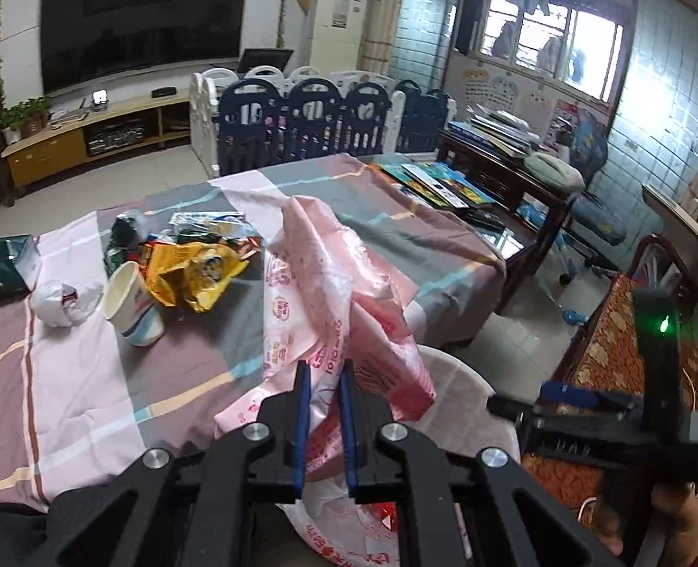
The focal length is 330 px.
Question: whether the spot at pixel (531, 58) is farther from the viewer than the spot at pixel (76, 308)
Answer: yes

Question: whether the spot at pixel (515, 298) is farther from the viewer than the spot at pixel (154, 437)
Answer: yes

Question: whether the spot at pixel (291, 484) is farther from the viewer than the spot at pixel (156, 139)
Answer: no

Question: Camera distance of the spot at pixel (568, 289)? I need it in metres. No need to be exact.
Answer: The camera is 1.5 m from the spot at pixel (568, 289).

